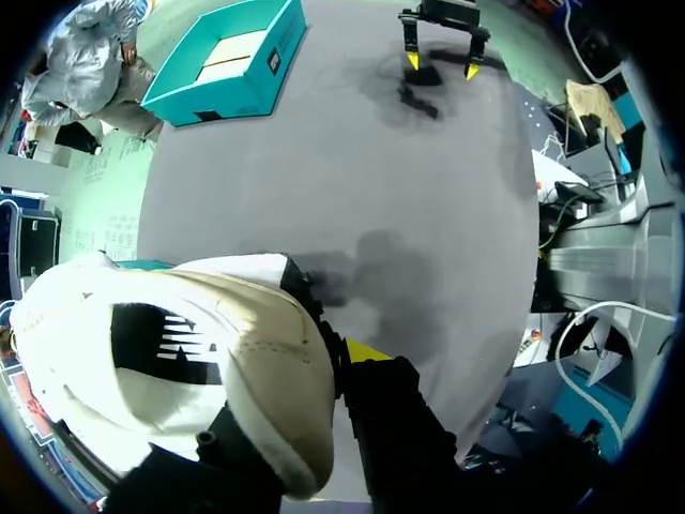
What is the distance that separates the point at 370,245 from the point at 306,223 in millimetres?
119

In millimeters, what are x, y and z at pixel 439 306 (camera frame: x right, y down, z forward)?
(195, 94, 382)

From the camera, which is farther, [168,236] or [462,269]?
[168,236]

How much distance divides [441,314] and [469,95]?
0.502 m

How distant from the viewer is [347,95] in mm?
386

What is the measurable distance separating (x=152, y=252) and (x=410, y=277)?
582 millimetres

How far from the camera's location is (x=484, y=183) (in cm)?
36.9

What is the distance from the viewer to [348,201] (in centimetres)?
39.1

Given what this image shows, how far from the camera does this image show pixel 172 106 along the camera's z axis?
0.319 meters

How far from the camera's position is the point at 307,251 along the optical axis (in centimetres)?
39.7

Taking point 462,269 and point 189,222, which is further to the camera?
point 189,222

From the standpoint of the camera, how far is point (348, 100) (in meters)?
0.387

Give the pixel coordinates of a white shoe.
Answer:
[182,352]

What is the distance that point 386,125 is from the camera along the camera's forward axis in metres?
0.382

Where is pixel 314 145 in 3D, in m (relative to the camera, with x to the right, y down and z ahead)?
(-0.038, -0.211, 0.393)

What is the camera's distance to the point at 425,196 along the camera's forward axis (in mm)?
380

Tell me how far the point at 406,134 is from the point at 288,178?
244 millimetres
